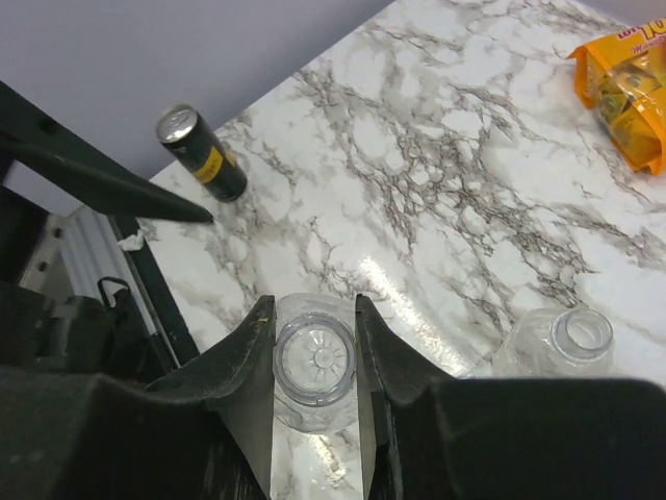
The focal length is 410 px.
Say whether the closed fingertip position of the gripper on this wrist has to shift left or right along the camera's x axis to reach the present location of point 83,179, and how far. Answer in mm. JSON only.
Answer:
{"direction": "left", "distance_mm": 113}

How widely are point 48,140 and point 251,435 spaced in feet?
0.56

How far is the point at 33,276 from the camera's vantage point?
0.692ft

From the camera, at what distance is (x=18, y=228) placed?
20.6 centimetres

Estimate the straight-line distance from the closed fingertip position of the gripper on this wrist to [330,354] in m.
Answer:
0.03

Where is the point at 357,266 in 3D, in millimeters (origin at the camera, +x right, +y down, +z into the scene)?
(27, 17, 503)

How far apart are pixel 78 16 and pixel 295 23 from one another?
0.30m

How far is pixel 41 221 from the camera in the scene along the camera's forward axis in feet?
0.72

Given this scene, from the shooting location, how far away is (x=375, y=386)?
71 mm

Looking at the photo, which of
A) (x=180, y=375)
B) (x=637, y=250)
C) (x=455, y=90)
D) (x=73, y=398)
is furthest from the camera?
(x=455, y=90)

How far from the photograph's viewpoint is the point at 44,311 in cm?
21.0

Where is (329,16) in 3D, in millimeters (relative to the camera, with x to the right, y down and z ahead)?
(-10, -385, 662)

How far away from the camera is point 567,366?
0.800 feet

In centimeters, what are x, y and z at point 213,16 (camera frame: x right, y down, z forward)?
(-16.9, -32.7, 56.1)

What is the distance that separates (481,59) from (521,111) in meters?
0.11

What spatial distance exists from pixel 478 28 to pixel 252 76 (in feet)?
1.16

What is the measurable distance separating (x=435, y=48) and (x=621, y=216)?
350mm

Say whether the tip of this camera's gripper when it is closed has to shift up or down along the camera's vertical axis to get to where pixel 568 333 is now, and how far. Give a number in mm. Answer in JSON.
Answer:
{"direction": "down", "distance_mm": 27}

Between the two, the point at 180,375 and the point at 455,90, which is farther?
the point at 455,90

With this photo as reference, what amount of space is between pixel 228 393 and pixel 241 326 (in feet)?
0.15

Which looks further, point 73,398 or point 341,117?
point 341,117

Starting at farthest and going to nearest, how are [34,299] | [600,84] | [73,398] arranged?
[600,84] > [34,299] > [73,398]

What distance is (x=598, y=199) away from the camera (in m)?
0.46

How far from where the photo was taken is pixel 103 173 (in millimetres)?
189

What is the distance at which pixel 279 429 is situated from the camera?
1.484ft

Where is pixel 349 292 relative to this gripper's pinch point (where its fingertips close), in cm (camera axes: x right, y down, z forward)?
(2.2, 2.8, 34.4)

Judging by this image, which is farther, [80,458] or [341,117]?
[341,117]
